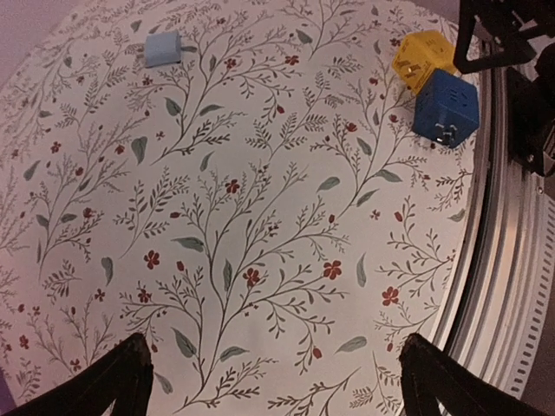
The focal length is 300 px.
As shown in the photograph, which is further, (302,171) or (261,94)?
(261,94)

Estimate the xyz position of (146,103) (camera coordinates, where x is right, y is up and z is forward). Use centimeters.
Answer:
(-15.2, 11.7, 31.2)

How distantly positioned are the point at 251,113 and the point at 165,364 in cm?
26.9

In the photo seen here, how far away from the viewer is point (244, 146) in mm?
297

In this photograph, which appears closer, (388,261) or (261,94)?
(388,261)

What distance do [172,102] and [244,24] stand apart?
0.158 metres

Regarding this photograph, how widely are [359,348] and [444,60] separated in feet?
1.062

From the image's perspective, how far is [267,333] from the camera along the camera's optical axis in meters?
0.244

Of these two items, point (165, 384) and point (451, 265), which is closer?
point (165, 384)

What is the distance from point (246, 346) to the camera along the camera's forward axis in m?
0.240

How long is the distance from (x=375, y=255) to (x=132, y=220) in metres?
0.240

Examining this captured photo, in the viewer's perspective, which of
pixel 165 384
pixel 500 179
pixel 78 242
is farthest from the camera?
pixel 500 179

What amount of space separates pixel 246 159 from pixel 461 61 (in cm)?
22.2

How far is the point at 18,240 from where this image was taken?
256mm

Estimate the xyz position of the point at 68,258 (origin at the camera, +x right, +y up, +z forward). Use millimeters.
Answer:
(-216, -58, 255)

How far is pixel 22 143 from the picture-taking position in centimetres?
29.4

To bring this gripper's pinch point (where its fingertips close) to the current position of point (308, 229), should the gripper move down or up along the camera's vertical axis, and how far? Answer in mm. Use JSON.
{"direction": "up", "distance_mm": 28}

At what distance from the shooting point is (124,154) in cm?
29.1

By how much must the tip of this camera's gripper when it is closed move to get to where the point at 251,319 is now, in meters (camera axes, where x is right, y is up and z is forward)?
(-0.022, -0.050, 0.155)

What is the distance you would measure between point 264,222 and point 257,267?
0.139ft

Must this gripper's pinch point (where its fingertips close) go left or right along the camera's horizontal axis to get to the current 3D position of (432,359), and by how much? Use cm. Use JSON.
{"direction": "right", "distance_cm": 4.7}

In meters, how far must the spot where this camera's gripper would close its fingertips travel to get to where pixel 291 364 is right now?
0.170

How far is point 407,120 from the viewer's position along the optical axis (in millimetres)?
316

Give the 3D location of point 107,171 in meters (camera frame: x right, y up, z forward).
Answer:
(-0.182, 0.035, 0.285)

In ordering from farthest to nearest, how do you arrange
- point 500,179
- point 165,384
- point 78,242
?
point 500,179, point 78,242, point 165,384

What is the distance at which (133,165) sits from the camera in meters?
0.288

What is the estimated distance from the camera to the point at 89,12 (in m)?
0.375
